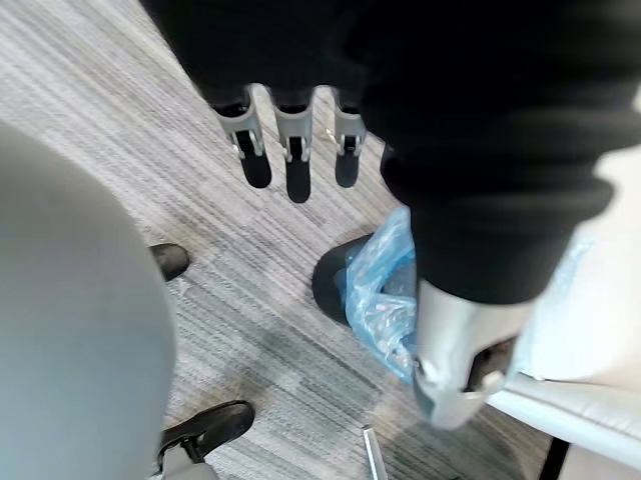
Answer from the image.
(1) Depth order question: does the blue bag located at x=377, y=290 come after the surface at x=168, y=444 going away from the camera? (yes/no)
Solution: no
